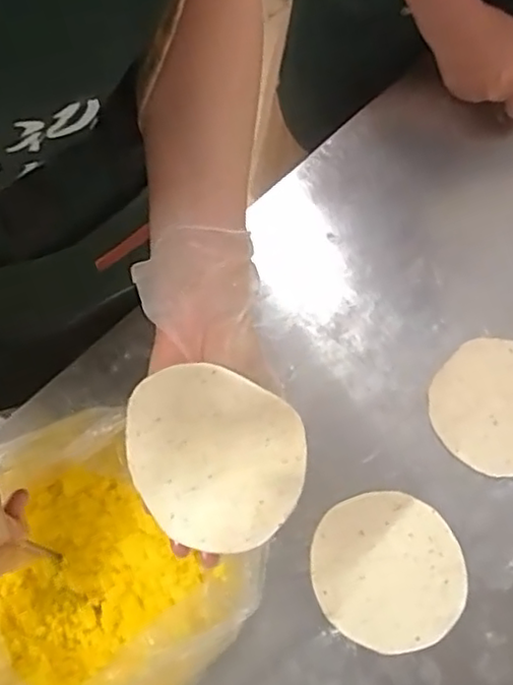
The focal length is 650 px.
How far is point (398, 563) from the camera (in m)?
0.533
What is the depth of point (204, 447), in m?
0.395
